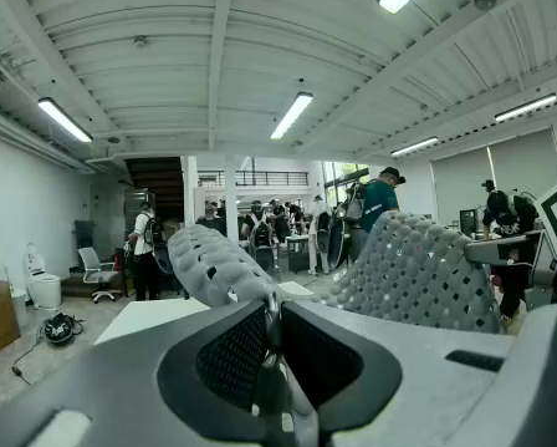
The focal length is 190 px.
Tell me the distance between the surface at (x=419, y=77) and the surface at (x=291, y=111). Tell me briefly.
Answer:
~5.8 ft
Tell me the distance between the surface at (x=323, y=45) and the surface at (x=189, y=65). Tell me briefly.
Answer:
~4.5 ft
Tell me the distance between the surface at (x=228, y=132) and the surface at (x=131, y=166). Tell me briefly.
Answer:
~7.4 ft
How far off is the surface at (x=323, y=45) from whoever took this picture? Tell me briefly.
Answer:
Around 4.5 ft.
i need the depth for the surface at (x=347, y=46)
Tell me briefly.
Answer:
It's 4.5 ft away.
